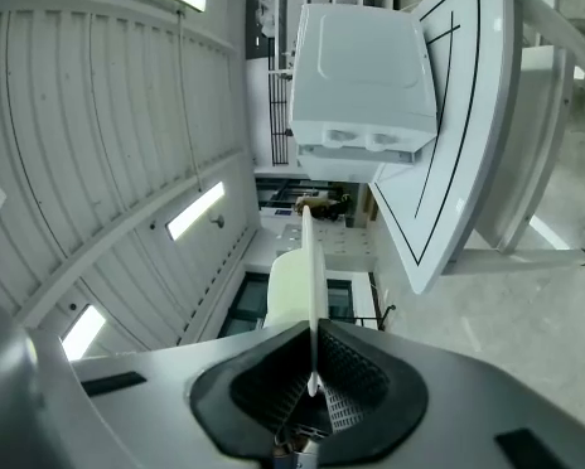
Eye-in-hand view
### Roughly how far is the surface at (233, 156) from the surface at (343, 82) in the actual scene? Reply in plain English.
About 10.7 feet.

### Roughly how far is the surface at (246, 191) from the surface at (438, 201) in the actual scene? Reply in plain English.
About 13.3 feet.

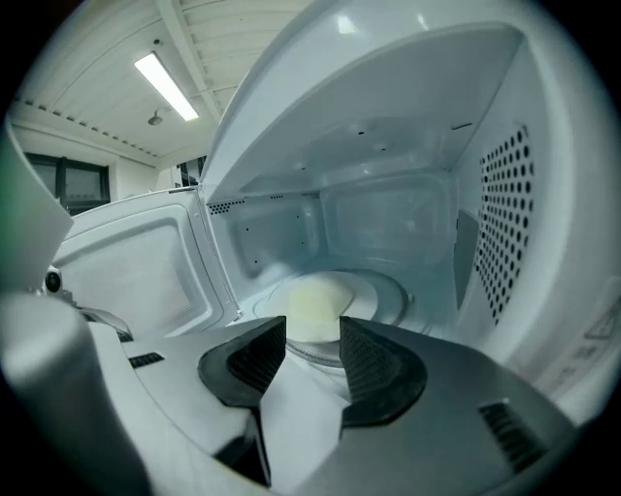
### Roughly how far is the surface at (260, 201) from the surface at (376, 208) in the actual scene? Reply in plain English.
About 0.7 feet.

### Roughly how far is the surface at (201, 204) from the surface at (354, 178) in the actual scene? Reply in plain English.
About 0.9 feet.

